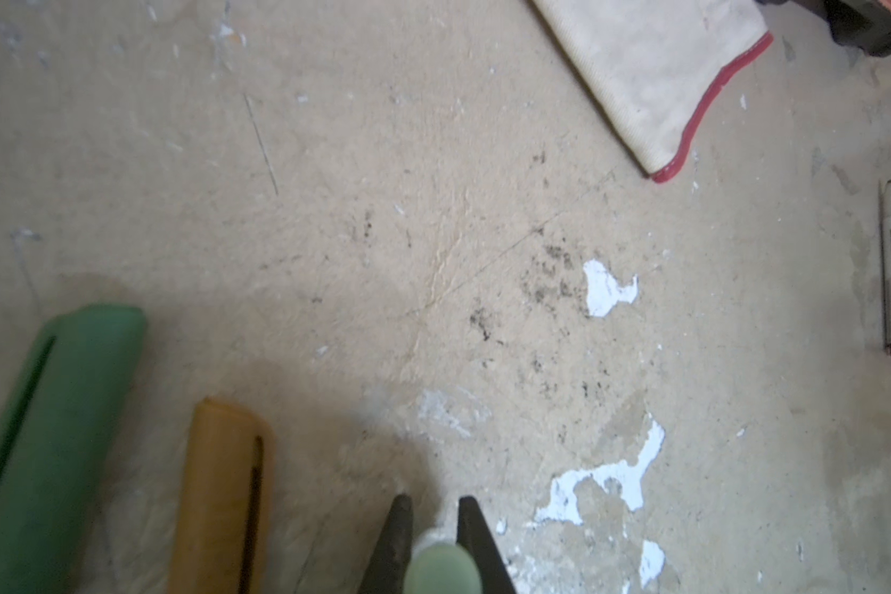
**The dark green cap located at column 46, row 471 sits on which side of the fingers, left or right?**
Left.

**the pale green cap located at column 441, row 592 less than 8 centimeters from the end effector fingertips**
Yes.

